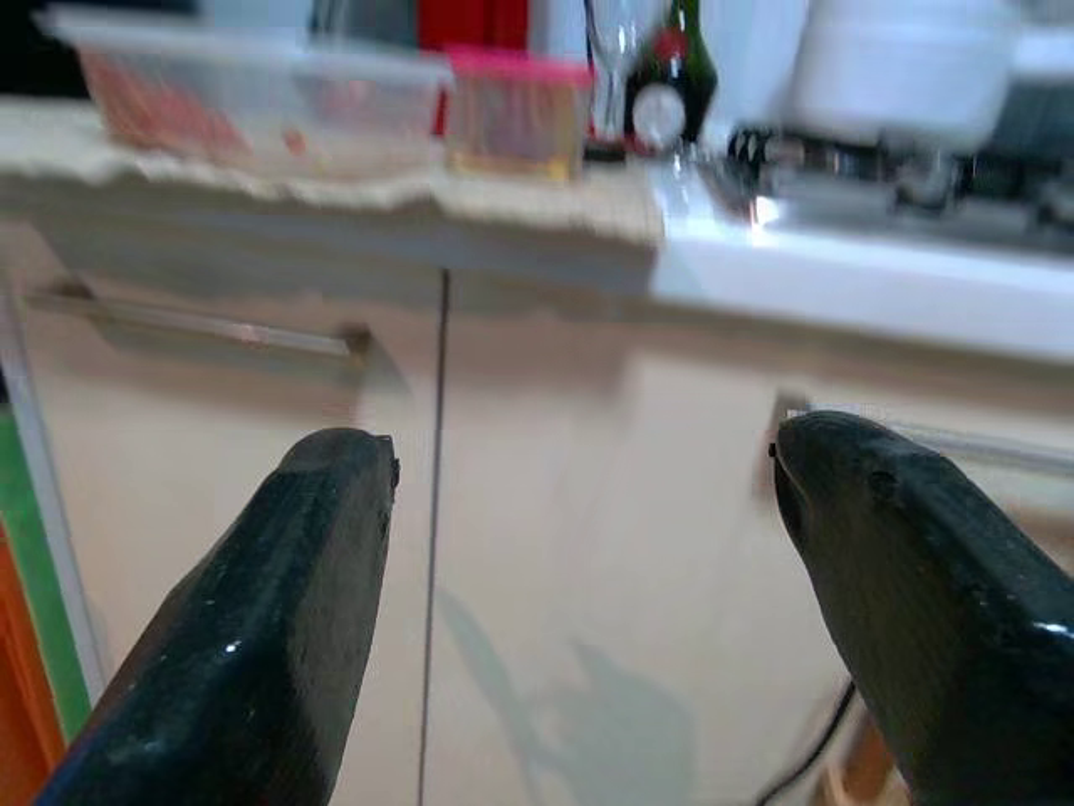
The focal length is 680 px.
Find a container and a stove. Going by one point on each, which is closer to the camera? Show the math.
Container: at (521, 108), depth ~ 41.6 cm
Stove: at (781, 180), depth ~ 36.8 cm
Comparison: 36.8 < 41.6
Closer: stove
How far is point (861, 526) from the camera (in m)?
0.08
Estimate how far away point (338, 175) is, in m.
0.36
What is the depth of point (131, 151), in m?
0.36
